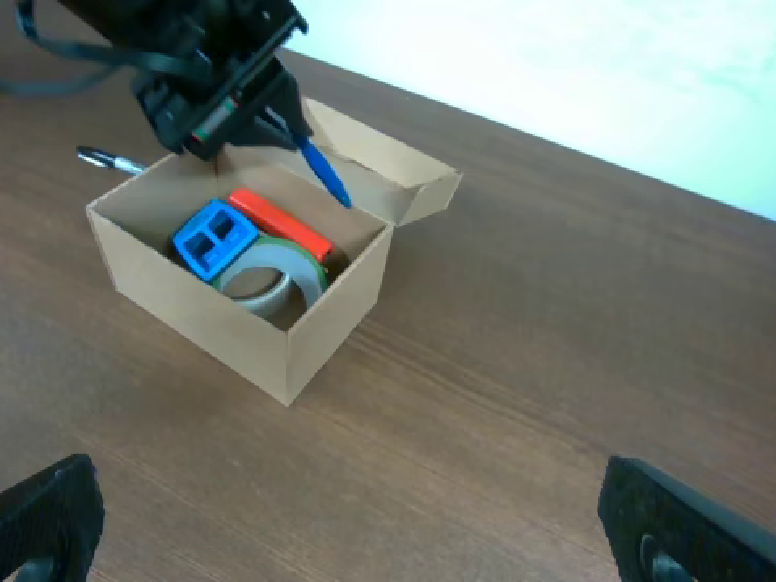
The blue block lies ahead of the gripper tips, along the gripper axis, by 0.317 meters.
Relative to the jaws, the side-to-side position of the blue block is 0.109 meters left.
